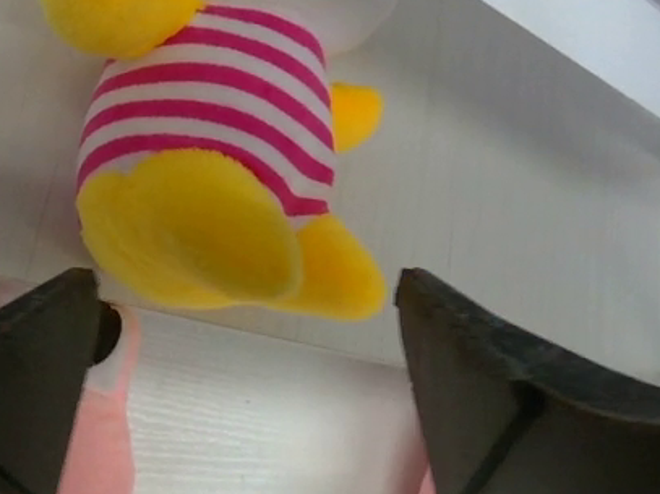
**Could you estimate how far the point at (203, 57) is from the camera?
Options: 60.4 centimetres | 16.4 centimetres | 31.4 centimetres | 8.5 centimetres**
16.4 centimetres

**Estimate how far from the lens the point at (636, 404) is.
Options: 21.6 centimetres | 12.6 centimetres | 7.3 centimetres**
7.3 centimetres

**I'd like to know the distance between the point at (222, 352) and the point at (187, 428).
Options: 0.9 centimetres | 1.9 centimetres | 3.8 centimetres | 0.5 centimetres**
3.8 centimetres

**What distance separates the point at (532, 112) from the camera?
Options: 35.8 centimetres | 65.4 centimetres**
35.8 centimetres

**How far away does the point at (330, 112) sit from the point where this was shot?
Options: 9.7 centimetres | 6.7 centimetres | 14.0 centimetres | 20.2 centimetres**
20.2 centimetres

